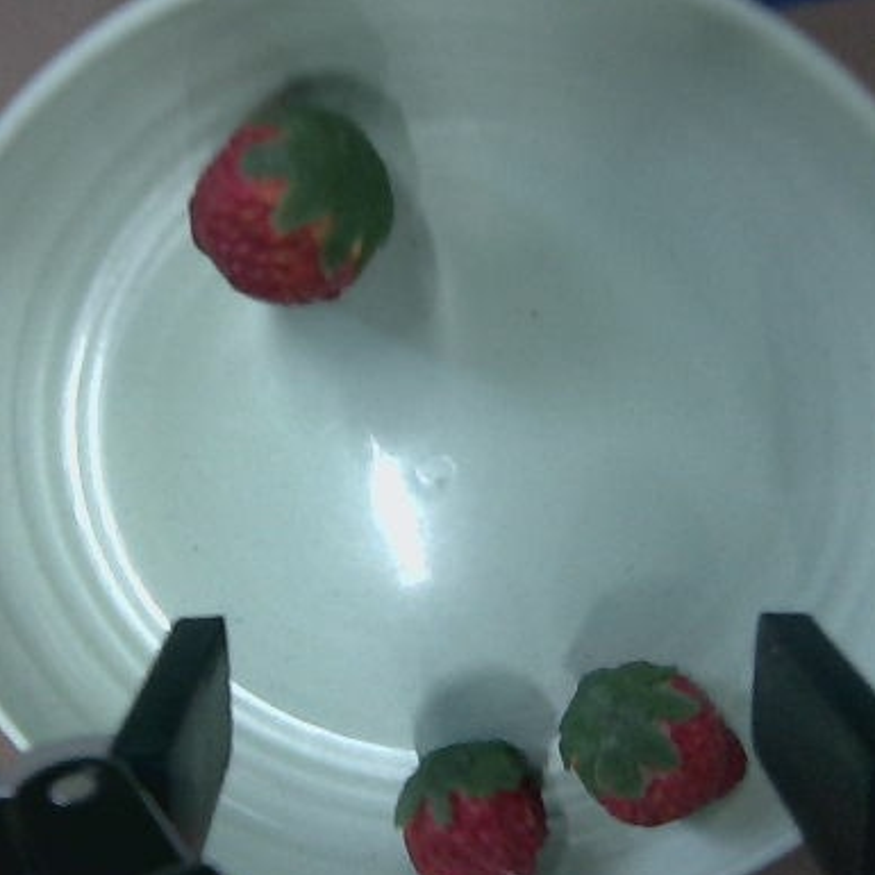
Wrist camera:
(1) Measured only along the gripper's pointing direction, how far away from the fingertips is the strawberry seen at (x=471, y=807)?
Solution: 1.8in
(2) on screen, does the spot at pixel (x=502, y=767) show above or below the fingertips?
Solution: below
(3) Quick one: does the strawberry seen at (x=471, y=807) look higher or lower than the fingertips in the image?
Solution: lower
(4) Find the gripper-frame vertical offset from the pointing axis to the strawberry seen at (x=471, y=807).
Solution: down by 2.2in
